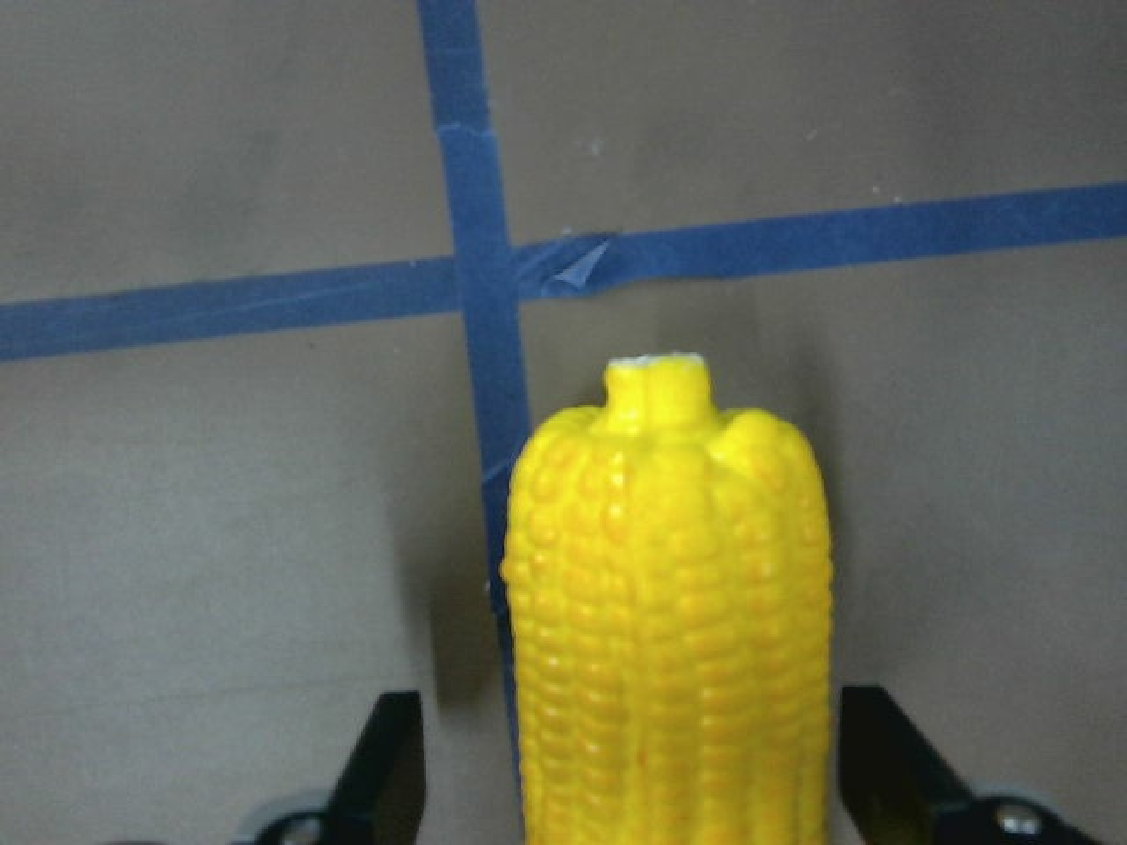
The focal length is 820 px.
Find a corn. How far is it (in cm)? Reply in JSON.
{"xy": [666, 564], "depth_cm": 11.2}
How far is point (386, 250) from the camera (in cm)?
14.5
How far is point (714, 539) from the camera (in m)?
0.112
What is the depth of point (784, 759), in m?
0.119
